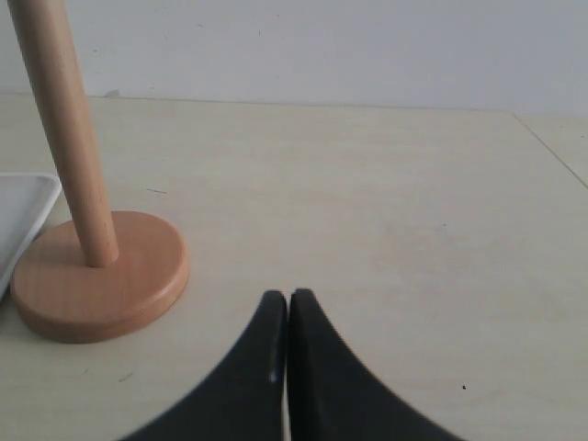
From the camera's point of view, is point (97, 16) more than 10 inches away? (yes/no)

Yes.

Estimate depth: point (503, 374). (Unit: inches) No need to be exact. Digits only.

12

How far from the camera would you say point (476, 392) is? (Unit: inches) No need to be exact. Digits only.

12

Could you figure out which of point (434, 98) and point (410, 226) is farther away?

point (434, 98)

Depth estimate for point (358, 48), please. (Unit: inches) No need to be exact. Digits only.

24

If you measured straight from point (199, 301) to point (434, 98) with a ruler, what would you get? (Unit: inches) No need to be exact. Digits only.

19

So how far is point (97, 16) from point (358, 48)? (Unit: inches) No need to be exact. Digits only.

14

